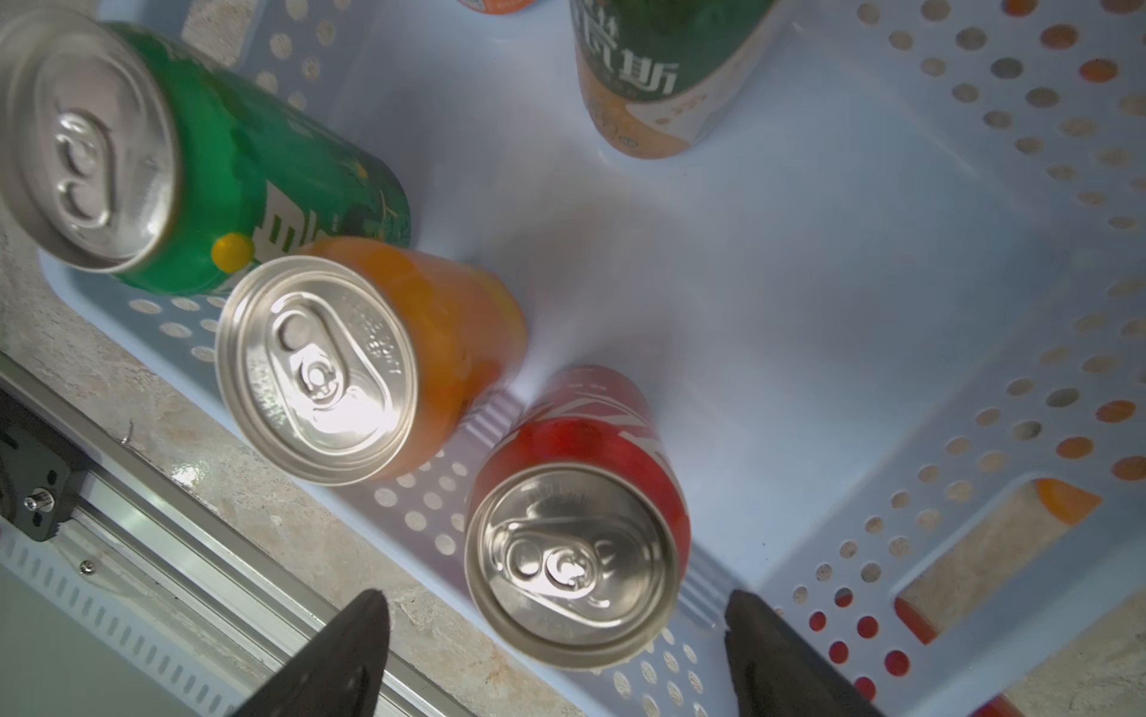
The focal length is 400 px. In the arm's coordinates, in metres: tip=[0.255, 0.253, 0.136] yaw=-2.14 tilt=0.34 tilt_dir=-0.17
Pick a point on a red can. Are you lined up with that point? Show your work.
Red can: at (576, 521)
Spot straight below the gripper: (563, 583)
Gap right in the picture ≈ 0.003 m
Gap up in the picture ≈ 0.016 m
Picture right, in the arm's axes = (cos(yaw), sin(yaw)) = (cos(-2.14), sin(-2.14)) = (-0.539, -0.842)
Picture up, in the arm's axes = (-sin(yaw), cos(yaw)) = (0.842, -0.539)
Move = gap right × picture right + gap up × picture up = 0.003 × (-0.539, -0.842) + 0.016 × (0.842, -0.539) = (0.012, -0.011) m
Goal = tip + move = (0.255, 0.253) + (0.012, -0.011) = (0.267, 0.242) m
Length of the move = √(0.012² + (-0.011)²) = 0.016 m
Lined up (within 0.02 m)? 0.016 < 0.02, so yes
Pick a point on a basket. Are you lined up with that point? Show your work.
Basket: at (1022, 186)
Spot straight below the gripper: (563, 583)
Gap right in the picture ≈ 0.168 m
Gap up in the picture ≈ 0.111 m
Picture right, in the arm's axes = (cos(yaw), sin(yaw)) = (cos(-2.14), sin(-2.14)) = (-0.539, -0.842)
Picture up, in the arm's axes = (-sin(yaw), cos(yaw)) = (0.842, -0.539)
Move = gap right × picture right + gap up × picture up = 0.168 × (-0.539, -0.842) + 0.111 × (0.842, -0.539) = (0.003, -0.201) m
Goal = tip + move = (0.255, 0.253) + (0.003, -0.201) = (0.258, 0.052) m
Length of the move = √(0.003² + (-0.201)²) = 0.201 m
Lined up (within 0.02 m)? 0.201 ≥ 0.02, so no
